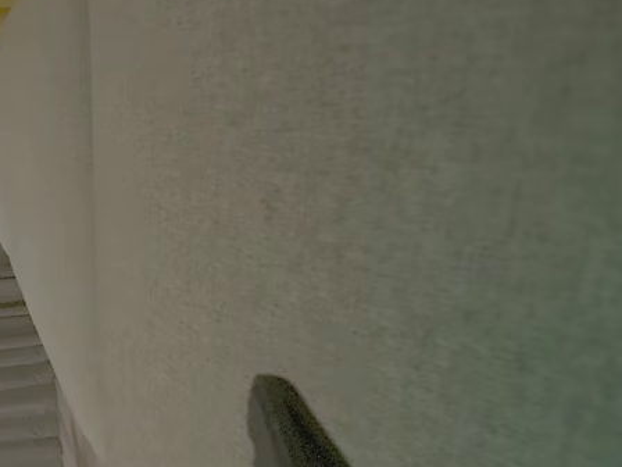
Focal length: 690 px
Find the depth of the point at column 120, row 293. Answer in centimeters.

31 cm

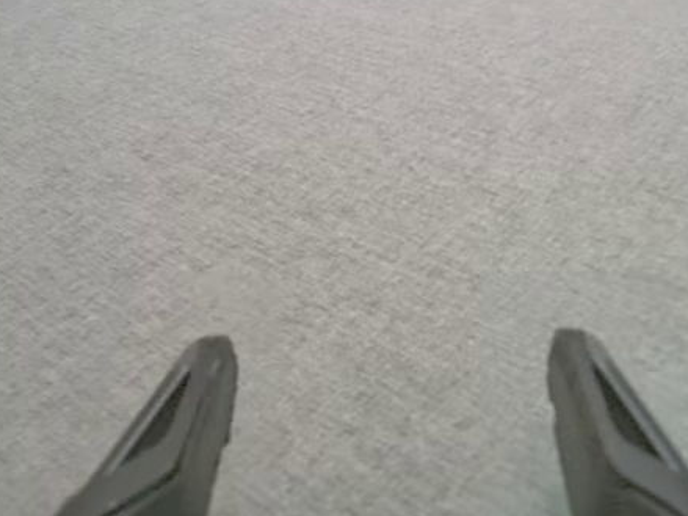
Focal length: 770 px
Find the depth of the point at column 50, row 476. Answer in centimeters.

12 cm

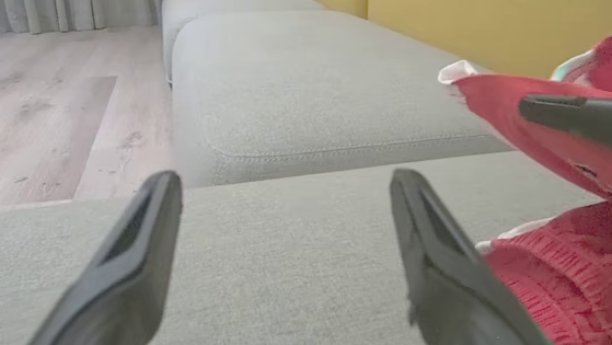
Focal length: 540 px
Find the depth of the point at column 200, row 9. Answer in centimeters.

169 cm

